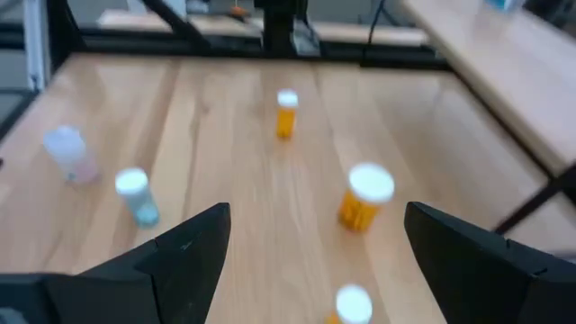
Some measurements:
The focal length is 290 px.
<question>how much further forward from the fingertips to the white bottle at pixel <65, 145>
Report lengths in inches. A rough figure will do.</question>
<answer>7 inches</answer>
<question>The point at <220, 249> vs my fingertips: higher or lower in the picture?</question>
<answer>lower</answer>
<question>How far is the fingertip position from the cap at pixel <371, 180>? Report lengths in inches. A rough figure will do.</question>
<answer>7 inches</answer>
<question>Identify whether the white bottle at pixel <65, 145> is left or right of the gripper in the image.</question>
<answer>left</answer>
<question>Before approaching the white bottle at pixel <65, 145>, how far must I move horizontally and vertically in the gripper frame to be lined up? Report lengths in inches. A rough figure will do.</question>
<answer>9 inches left / 1 inch down</answer>
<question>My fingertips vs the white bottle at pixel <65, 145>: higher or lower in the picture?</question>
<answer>lower</answer>
